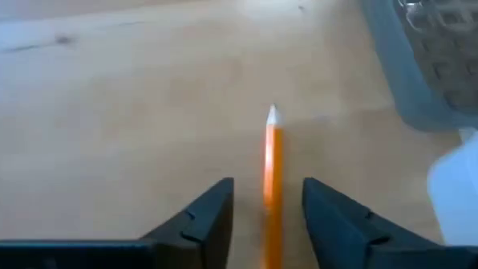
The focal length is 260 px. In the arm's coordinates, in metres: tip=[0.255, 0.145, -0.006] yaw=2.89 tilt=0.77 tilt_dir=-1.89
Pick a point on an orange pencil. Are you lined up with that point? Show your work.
Orange pencil: at (272, 173)
Where the gripper would land if lowered straight down: (271, 193)
Gap right in the image ≈ 0.000 m
Gap up in the image ≈ 0.009 m
Image right, in the arm's axes = (cos(yaw), sin(yaw)) = (cos(2.89), sin(2.89)) = (-0.969, 0.249)
Image up, in the arm's axes = (-sin(yaw), cos(yaw)) = (-0.249, -0.969)
Move = gap right · image right + gap up · image up = 0.000 · (-0.969, 0.249) + 0.009 · (-0.249, -0.969) = (-0.002, -0.009) m
Target = tip + move = (0.255, 0.145) + (-0.002, -0.009) = (0.253, 0.136) m
Length of the move = √((-0.002)² + (-0.009)²) = 0.009 m
Lined up (within 0.02 m)? 0.009 < 0.02, so yes
